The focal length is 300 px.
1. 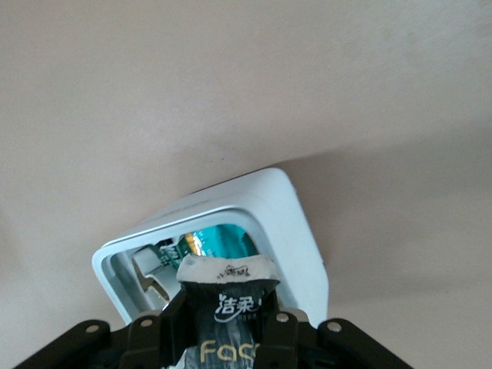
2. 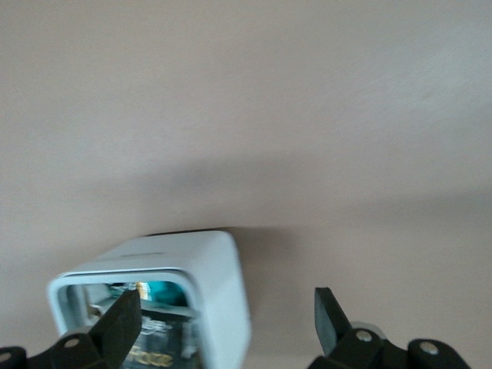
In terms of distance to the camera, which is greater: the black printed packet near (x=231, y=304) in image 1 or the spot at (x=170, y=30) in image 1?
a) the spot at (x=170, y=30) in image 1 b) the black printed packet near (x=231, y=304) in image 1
a
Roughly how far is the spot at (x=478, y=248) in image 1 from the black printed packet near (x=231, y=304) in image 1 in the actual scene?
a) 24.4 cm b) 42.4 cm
a
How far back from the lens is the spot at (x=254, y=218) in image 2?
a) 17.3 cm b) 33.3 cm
b
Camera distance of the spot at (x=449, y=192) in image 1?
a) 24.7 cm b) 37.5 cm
a
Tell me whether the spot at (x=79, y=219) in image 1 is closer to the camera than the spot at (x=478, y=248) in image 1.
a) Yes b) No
b
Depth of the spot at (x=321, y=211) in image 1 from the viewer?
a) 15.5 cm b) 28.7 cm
b
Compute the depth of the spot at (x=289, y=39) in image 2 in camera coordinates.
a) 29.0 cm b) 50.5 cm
a
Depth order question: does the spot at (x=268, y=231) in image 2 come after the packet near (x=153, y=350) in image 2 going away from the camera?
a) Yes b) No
a
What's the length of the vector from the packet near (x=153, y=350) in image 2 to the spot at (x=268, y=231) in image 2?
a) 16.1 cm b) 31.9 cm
a
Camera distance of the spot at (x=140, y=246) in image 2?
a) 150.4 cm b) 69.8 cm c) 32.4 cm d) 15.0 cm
c
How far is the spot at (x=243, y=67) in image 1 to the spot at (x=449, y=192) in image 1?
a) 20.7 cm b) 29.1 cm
a
